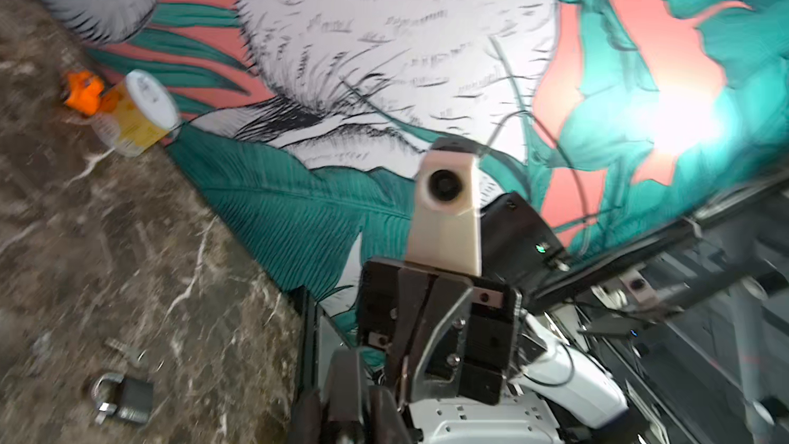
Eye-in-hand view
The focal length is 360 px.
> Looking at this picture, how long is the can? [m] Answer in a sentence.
It comes to about 0.099 m.
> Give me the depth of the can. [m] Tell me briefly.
Somewhere near 0.411 m.
